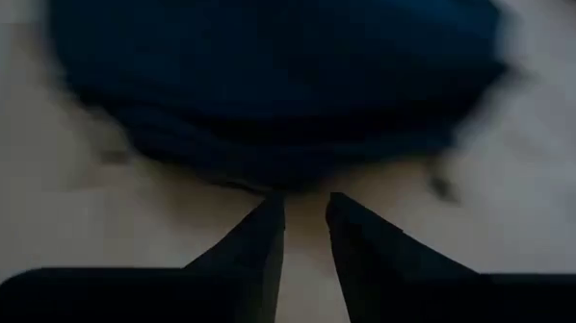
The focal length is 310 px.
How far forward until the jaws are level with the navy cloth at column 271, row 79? About 6.2 centimetres, forward only.
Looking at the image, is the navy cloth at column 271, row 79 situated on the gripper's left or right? For the navy cloth at column 271, row 79, it's left.
